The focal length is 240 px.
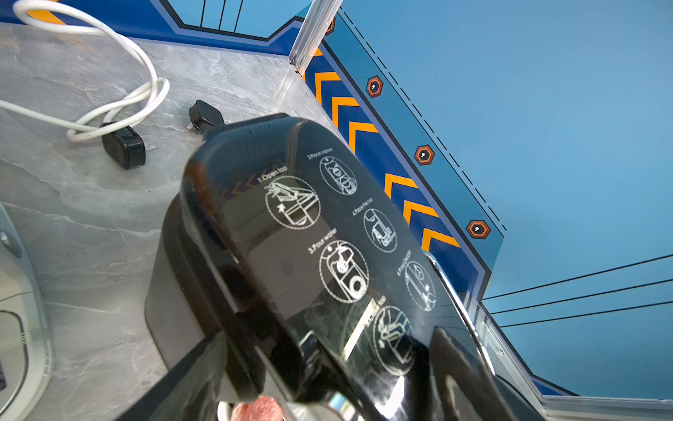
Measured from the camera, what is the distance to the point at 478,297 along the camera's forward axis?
585mm

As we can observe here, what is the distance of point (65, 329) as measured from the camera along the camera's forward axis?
203mm

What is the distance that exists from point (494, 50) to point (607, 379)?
64.7cm

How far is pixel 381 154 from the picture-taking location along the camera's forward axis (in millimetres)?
623

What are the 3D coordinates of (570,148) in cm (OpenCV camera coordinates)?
(41.4, -9.3, 40.2)

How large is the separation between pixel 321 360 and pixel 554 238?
577 millimetres

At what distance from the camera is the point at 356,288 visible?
9.6 cm

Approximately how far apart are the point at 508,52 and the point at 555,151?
18.4 centimetres

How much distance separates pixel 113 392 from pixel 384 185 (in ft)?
1.949

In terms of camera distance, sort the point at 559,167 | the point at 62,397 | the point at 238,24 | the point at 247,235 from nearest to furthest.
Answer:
the point at 247,235
the point at 62,397
the point at 559,167
the point at 238,24

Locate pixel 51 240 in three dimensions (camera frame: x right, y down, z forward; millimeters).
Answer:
(-263, 30, 222)

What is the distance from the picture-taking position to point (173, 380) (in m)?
0.066

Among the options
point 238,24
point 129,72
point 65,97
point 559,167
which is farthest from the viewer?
point 238,24

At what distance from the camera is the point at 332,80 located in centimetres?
64.2

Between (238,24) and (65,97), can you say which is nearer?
(65,97)

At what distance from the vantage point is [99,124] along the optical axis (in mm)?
290

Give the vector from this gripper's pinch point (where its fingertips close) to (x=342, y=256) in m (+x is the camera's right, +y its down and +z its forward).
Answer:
(0.005, -0.030, 0.006)

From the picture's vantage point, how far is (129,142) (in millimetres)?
262

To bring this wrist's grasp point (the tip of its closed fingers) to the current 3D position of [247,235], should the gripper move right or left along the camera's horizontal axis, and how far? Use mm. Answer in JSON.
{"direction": "left", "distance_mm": 30}

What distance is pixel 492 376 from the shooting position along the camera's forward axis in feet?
0.231

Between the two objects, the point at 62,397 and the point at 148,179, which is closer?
the point at 62,397

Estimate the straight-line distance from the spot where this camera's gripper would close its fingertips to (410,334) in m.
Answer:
0.034

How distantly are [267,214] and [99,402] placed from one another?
24.6 cm

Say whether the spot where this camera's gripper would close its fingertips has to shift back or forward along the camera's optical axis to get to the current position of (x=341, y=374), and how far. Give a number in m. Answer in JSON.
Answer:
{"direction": "back", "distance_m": 0.017}

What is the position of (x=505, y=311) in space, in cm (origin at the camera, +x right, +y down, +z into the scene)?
(41.8, 23.1, 55.6)

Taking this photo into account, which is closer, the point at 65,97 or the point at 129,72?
the point at 65,97

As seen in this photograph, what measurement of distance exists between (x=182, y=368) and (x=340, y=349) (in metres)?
0.049
